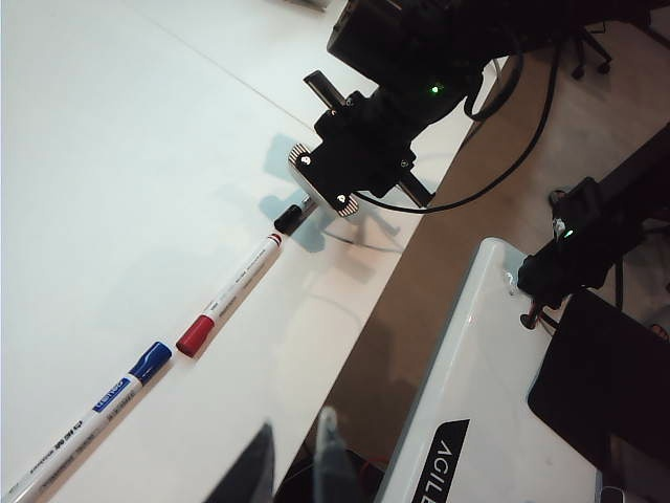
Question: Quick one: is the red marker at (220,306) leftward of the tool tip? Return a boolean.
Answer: true

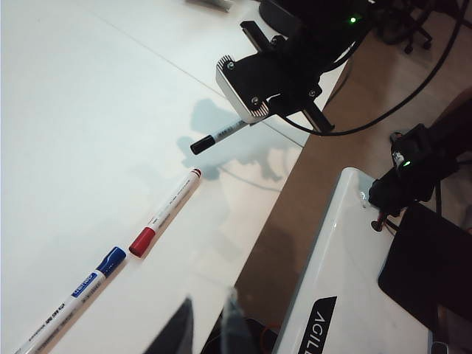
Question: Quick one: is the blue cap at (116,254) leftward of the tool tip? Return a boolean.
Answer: true

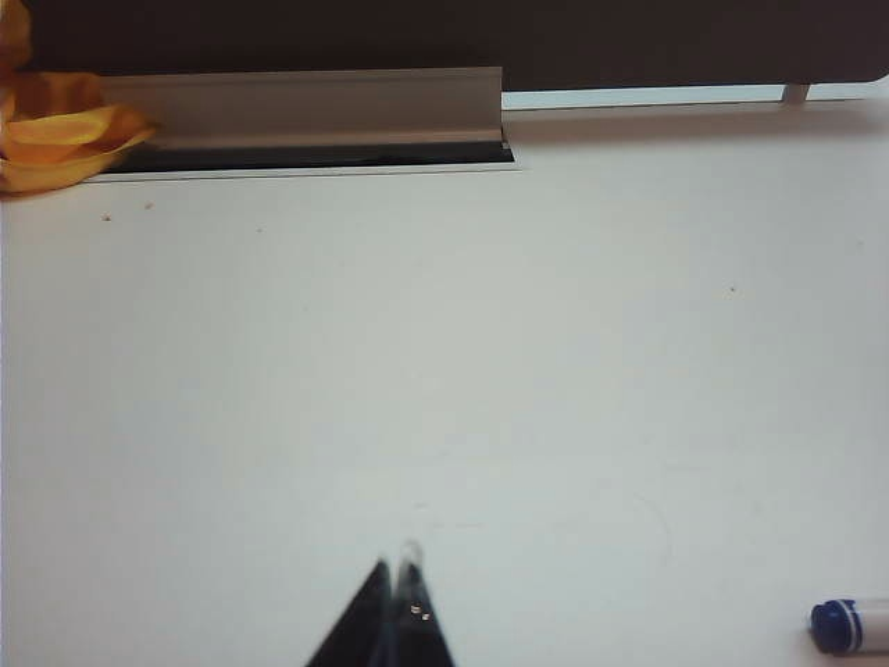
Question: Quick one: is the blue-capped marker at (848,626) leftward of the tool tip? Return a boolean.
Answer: false

